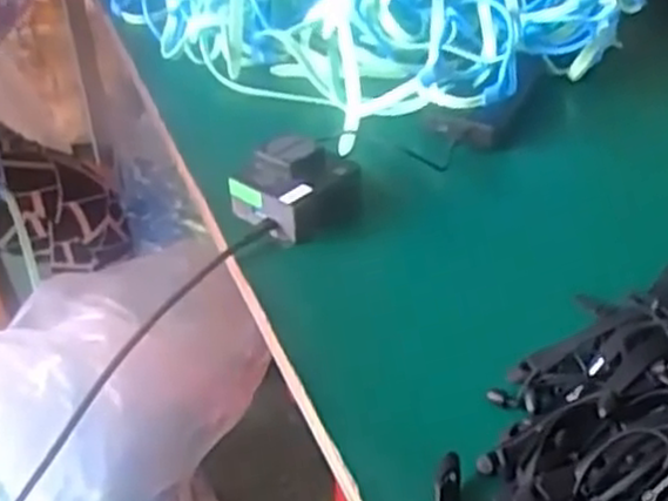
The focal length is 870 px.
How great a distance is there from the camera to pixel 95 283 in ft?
4.192

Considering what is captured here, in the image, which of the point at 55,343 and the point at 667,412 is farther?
the point at 55,343

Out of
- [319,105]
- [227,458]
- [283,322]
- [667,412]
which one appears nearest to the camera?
[667,412]

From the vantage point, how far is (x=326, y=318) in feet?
2.236

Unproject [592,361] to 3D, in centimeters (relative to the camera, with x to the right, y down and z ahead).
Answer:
(15.5, 6.7, 51.5)

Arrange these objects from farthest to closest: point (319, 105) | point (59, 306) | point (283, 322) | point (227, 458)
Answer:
point (227, 458) > point (59, 306) > point (319, 105) > point (283, 322)

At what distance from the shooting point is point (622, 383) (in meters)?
0.486

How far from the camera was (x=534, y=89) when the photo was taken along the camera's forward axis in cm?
82.6

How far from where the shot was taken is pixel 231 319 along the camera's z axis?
1257 mm

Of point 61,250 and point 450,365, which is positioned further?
point 61,250

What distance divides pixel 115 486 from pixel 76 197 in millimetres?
481

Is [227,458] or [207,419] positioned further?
[227,458]

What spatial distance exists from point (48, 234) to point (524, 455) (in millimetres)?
1077

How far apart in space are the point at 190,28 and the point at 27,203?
584 millimetres

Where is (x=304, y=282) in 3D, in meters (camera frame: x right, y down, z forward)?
(-0.022, 0.024, 0.664)

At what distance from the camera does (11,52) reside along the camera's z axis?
218.7 centimetres

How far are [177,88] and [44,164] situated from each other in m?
0.489

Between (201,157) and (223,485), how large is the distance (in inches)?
23.54

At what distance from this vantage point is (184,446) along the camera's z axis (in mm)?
1106

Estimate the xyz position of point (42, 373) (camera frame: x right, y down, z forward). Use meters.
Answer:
(-0.341, 0.145, 1.037)

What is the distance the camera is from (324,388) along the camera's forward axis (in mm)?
698

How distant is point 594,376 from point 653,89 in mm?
651

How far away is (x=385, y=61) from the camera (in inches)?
34.21
